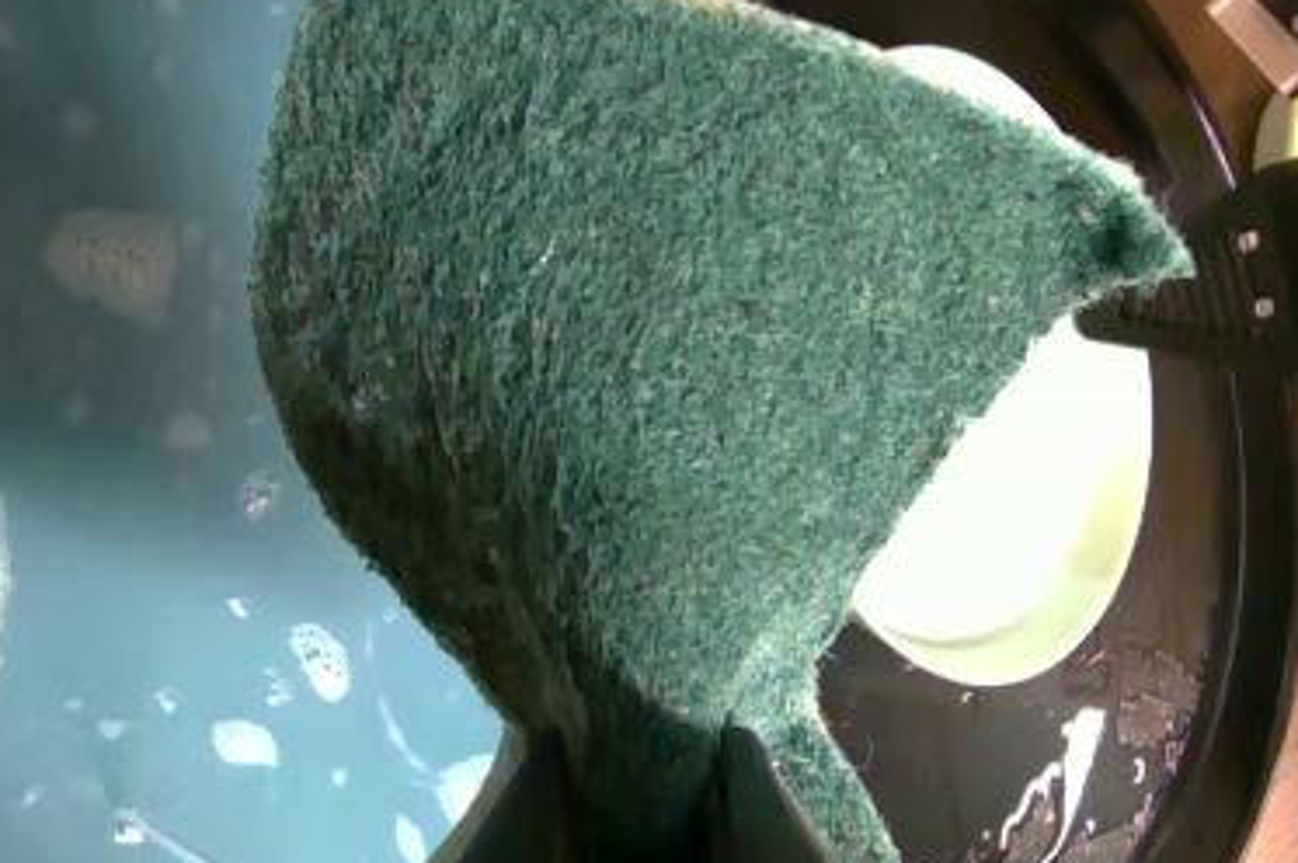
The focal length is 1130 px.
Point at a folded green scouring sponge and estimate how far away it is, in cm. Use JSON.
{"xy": [635, 356], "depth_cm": 8.4}
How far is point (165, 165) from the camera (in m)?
0.213
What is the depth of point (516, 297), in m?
0.084
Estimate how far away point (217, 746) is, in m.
0.206
